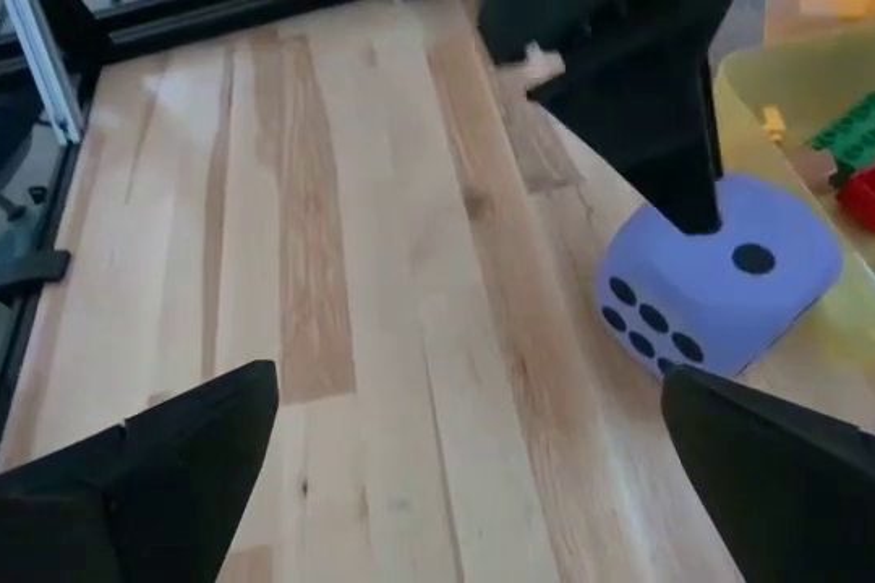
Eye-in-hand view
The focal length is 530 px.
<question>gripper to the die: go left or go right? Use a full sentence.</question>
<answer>The die is positioned to the gripper's right.</answer>
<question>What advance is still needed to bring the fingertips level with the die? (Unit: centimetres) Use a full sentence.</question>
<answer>The axial distance from the jaws to the die is 11.5 cm.</answer>
